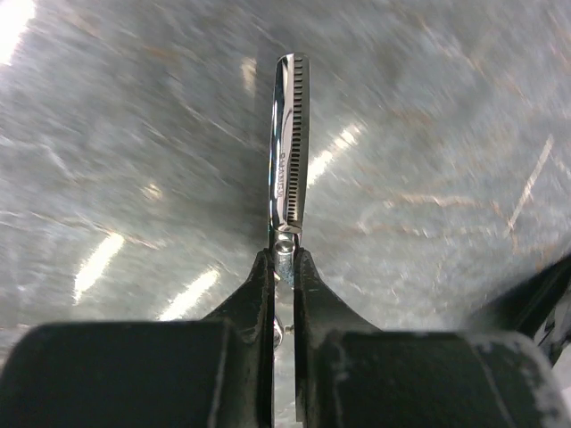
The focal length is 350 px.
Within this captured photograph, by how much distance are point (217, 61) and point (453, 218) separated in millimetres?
146

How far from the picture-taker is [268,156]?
0.126 m

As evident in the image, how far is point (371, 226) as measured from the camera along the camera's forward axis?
0.557 feet

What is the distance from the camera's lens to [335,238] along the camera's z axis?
16.7 centimetres

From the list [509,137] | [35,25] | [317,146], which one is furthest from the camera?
[509,137]

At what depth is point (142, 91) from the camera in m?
0.099

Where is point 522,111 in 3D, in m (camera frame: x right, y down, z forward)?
(0.101, -0.045, 0.150)

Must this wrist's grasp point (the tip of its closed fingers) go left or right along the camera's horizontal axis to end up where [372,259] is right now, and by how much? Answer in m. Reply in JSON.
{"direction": "right", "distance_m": 0.046}

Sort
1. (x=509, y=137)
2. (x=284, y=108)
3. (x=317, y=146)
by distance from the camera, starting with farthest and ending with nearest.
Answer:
1. (x=509, y=137)
2. (x=317, y=146)
3. (x=284, y=108)

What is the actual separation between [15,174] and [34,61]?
0.036m

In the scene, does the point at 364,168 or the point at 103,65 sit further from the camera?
the point at 364,168

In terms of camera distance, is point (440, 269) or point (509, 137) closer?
point (509, 137)

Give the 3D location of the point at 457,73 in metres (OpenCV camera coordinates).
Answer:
(0.061, -0.052, 0.127)

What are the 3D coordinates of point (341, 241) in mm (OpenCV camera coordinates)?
(25, 12, 170)

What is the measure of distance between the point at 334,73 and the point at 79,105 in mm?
76

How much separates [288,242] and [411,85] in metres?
0.072

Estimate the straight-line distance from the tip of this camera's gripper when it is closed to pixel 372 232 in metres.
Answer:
0.049

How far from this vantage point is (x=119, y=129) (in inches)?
4.09

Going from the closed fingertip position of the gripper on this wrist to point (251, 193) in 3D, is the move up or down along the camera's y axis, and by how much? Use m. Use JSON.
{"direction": "up", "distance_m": 0.027}

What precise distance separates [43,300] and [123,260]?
36mm

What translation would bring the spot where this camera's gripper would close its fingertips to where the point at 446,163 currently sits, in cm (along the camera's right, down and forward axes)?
(7.2, -4.2, 0.8)

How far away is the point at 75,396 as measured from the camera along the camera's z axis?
1.18 inches

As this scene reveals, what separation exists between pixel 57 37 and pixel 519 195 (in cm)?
21.5

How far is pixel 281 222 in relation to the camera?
0.418 ft

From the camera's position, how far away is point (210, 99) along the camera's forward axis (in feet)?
0.349

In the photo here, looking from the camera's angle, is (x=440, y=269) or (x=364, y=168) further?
(x=440, y=269)

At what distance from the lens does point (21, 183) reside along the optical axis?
105mm
